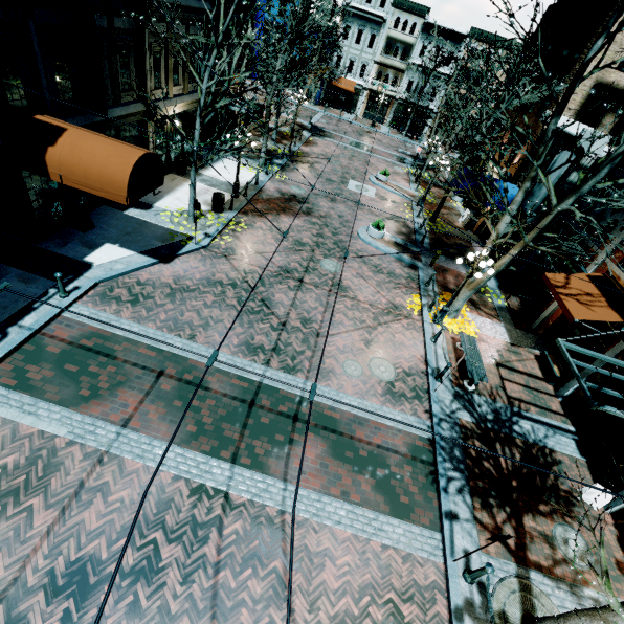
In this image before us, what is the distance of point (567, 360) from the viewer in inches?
388

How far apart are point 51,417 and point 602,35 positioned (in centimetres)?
1760

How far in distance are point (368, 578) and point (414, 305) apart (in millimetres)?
10581

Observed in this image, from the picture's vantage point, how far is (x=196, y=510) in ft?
24.0

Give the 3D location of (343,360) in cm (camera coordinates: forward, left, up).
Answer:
(1165, -111, -168)

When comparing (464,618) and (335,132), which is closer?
(464,618)

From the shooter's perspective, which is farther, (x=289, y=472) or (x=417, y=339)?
(x=417, y=339)

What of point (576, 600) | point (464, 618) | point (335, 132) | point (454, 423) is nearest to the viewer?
point (464, 618)

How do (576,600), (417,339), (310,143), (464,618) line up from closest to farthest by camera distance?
(464,618) → (576,600) → (417,339) → (310,143)

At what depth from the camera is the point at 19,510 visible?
656 cm

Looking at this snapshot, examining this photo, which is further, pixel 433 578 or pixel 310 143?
pixel 310 143

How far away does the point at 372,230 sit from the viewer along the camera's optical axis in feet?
60.7

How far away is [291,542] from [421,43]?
166ft

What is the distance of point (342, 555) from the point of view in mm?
7420

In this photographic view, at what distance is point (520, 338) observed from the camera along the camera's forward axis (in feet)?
50.0

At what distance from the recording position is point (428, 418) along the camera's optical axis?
35.4 ft

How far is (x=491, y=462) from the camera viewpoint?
1005 cm

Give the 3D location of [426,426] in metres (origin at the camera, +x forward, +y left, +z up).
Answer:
(10.51, -3.57, -3.56)

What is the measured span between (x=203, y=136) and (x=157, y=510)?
22.9 metres

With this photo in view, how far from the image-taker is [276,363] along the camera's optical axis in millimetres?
10799

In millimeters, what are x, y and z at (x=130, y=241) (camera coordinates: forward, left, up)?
(13160, 7170, 2803)

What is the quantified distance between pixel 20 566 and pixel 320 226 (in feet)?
54.5

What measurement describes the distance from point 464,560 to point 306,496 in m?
3.90
